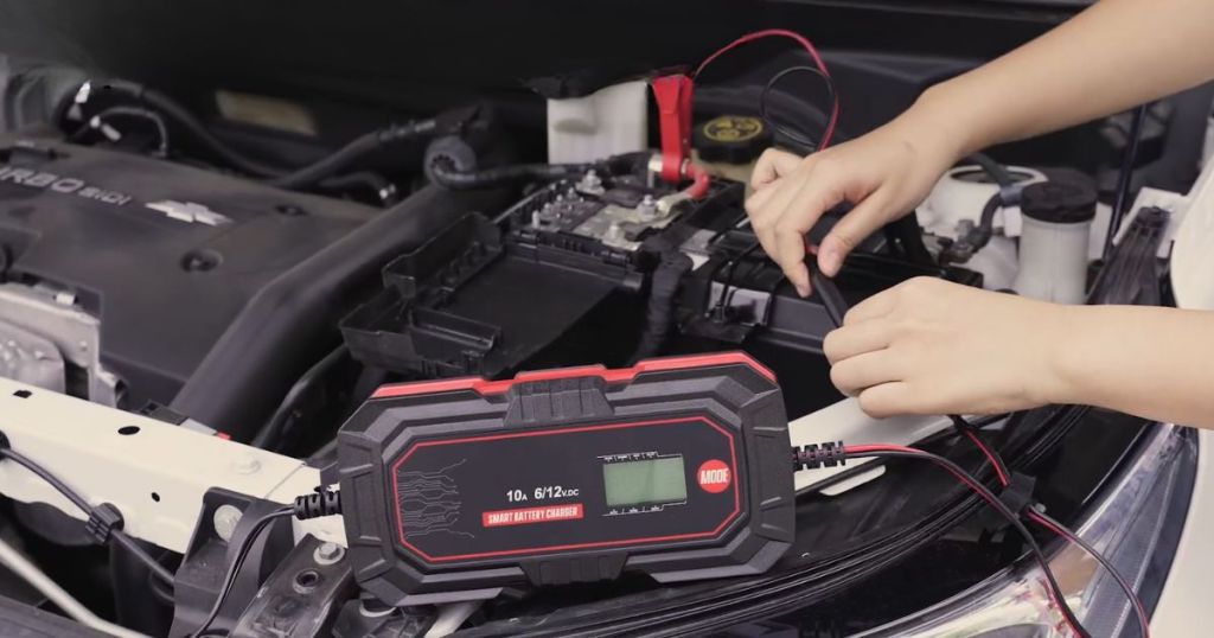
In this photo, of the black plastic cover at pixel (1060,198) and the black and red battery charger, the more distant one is the black plastic cover.
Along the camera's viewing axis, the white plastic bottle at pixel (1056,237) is 1.15 meters out.
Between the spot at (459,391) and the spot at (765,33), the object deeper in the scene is the spot at (765,33).
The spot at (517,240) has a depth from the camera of 1.17 meters.
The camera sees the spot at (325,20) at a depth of 1.21 meters.
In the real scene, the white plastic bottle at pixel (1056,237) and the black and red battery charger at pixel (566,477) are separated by 0.42 meters, point to point.
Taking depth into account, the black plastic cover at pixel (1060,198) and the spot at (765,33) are 0.23 meters apart.
